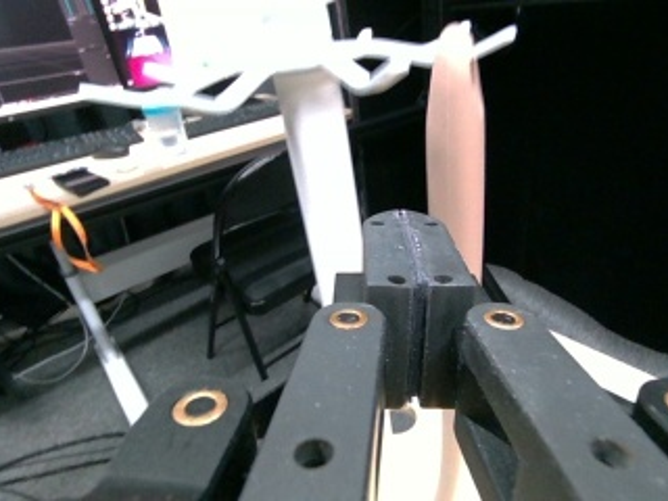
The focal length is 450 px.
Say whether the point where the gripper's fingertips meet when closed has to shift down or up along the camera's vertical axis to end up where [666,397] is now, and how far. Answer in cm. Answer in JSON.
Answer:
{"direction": "down", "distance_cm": 1.7}

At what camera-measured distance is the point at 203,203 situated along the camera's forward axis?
1.828 meters

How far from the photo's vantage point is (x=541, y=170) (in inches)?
50.93

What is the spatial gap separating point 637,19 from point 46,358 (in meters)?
2.121

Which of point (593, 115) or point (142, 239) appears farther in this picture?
point (142, 239)

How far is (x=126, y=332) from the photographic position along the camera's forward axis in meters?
1.839

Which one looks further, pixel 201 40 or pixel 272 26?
pixel 201 40

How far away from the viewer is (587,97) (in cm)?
109.3

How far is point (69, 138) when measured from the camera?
1389 mm

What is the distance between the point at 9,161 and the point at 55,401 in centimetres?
79.1

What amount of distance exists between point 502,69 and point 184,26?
3.176 feet

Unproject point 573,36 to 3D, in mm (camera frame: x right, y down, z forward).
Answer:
(586, -525, 1062)

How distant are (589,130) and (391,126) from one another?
1.758 ft

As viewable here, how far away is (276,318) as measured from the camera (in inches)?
70.37

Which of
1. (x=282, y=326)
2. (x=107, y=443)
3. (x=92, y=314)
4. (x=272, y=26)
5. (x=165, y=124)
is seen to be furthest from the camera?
(x=282, y=326)

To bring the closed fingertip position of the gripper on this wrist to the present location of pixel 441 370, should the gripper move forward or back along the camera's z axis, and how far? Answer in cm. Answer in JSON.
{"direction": "back", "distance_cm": 2.3}

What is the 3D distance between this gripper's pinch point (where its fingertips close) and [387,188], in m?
1.338

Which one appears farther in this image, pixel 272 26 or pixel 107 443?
pixel 107 443

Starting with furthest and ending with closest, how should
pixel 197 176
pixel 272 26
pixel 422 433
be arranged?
pixel 197 176 → pixel 422 433 → pixel 272 26

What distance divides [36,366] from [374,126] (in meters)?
1.490

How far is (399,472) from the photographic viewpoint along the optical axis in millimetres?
461

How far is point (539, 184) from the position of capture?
4.334ft

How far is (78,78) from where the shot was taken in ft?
4.419

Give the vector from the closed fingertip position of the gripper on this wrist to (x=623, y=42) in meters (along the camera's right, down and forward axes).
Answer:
(0.639, -0.475, 0.865)

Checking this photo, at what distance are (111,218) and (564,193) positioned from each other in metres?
1.164

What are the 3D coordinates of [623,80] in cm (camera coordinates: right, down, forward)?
(67.9, -40.0, 100.8)

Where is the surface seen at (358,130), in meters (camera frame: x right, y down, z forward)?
(0.069, -0.330, 1.246)
